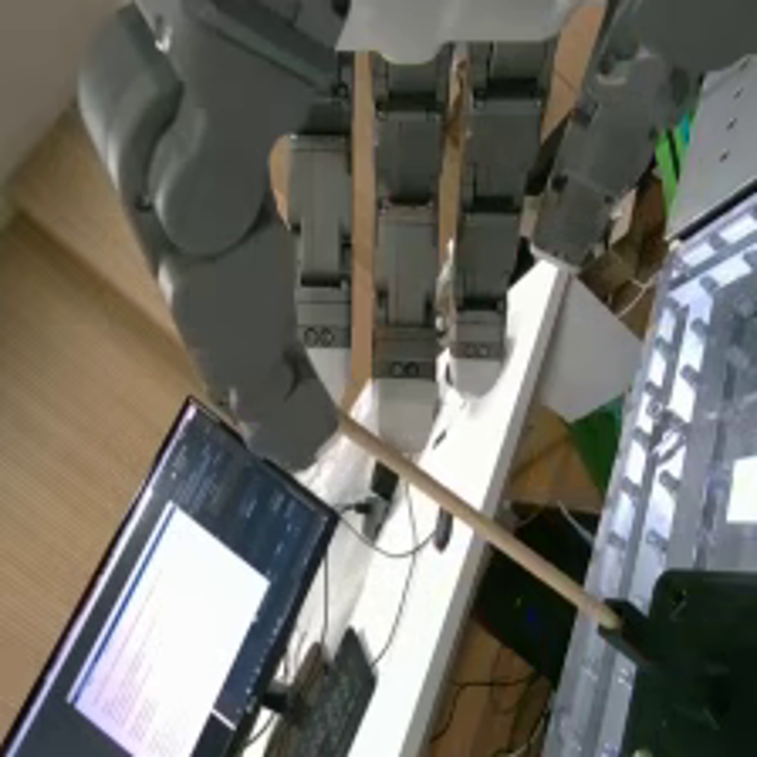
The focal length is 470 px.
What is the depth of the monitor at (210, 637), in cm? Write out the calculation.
Real size ~ 32.5 cm
Endpoints: (97, 576), (275, 672)
Size in the image = sqrt((275 - 97)**2 + (672 - 576)**2) = 202 px
Depth = focal length * real size / size in the image = 470 * 32.5 / 202 = 75.6 cm
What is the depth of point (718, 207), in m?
0.292
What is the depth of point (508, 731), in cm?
132.5
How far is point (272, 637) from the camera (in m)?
0.783
